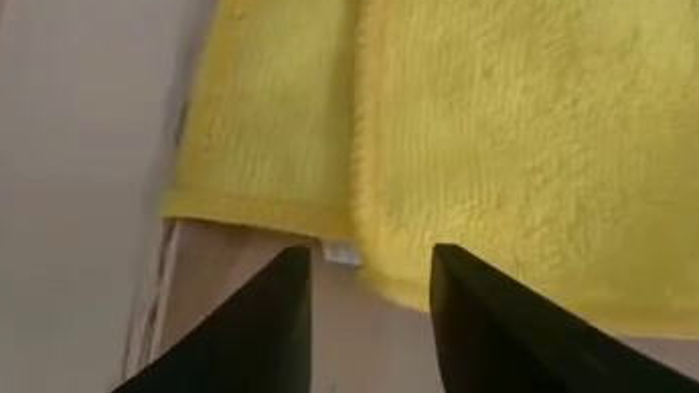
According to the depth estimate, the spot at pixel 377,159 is 0.14 meters from the camera.
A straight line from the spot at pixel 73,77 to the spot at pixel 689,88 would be 0.14 meters long.
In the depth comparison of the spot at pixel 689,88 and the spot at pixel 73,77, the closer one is the spot at pixel 73,77.
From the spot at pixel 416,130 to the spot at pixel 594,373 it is 0.08 meters.
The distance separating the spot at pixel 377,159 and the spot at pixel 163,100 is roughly 0.05 meters.
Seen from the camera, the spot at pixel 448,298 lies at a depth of 0.10 meters.
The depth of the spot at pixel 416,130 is 0.14 meters.
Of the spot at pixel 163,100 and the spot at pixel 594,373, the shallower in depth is the spot at pixel 594,373.
